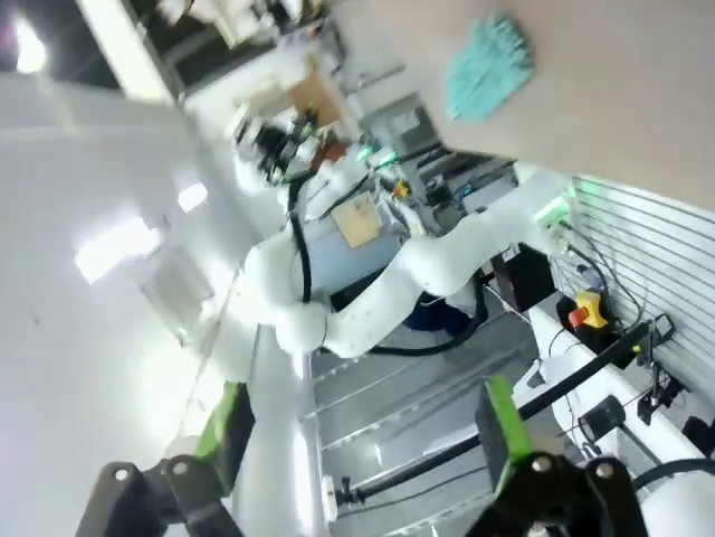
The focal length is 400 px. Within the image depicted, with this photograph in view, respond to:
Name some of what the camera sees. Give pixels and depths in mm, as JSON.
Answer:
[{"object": "duster", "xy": [486, 67], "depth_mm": 545}]

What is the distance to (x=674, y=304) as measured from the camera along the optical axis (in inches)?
23.25

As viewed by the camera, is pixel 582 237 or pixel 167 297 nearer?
pixel 582 237

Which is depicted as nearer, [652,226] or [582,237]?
[652,226]

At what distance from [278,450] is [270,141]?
100.84 inches

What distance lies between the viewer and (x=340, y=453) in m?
4.013

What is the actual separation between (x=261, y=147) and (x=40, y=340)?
1.314 metres

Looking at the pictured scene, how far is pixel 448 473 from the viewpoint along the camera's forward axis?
10.266 feet

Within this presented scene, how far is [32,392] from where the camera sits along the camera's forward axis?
43.10 inches

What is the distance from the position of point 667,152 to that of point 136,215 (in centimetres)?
290.5

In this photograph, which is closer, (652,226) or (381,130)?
(652,226)

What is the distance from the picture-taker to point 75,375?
136.4 cm

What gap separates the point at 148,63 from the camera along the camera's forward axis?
4.028 m

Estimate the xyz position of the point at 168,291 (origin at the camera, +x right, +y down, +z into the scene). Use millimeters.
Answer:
(-1249, 101, 2449)

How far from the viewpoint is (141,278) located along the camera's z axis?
7.279 ft

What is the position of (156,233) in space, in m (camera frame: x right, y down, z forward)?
(-1.471, -0.313, 2.686)

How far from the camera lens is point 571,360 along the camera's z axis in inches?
36.49

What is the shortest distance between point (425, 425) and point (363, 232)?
6.804ft
